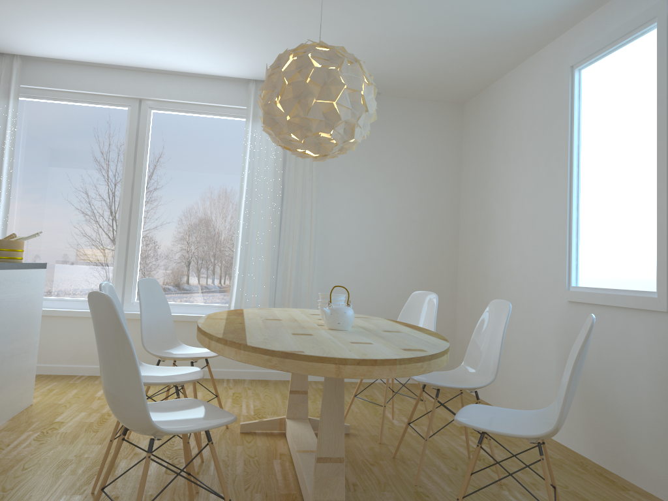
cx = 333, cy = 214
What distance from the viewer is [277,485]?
8.84 feet

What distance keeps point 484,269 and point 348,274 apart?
124 cm

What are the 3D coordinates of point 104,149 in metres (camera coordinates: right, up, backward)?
(-2.06, 0.59, -5.20)

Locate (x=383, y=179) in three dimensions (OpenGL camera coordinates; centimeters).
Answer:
(47, 33, -550)

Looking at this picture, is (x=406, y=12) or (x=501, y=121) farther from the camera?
(x=501, y=121)

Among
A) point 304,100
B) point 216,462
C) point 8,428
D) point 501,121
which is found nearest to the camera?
point 216,462

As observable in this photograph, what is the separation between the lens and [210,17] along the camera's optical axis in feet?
13.2

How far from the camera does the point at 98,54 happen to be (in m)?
4.85

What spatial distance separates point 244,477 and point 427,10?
2926mm

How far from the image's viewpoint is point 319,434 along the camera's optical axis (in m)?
2.32

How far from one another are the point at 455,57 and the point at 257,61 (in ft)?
5.30

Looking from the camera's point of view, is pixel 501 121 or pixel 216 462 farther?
pixel 501 121

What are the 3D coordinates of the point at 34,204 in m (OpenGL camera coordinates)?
(-2.62, 0.08, -5.06)

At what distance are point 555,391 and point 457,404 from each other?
40.8 inches

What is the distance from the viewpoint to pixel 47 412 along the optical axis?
3708 mm

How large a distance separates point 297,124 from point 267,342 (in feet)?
3.82

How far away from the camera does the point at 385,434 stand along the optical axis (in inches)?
143

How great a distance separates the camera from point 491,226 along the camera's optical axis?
192 inches

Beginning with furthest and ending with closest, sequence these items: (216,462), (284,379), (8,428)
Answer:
(284,379) → (8,428) → (216,462)

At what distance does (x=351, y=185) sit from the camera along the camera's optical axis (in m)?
5.45

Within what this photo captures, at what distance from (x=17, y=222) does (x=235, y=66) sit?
2330mm

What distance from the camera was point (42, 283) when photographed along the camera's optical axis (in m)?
3.92

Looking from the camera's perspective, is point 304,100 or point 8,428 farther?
point 8,428
